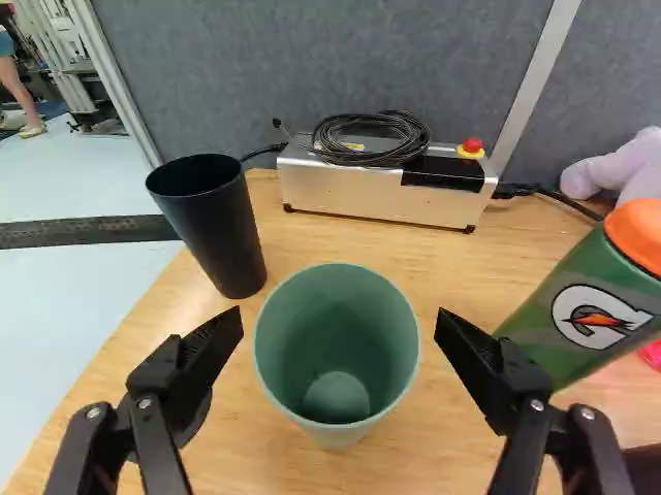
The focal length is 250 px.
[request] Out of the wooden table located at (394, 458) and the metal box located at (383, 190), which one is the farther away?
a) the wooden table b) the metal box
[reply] b
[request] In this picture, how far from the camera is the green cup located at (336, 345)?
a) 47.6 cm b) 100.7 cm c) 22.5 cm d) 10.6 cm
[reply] c
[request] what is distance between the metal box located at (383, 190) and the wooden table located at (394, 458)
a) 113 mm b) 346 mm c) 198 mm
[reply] b
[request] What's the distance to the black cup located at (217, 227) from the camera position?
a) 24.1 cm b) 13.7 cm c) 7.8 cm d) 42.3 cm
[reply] a
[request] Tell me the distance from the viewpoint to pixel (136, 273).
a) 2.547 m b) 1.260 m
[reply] b
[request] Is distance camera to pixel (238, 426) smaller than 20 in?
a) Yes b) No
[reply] a
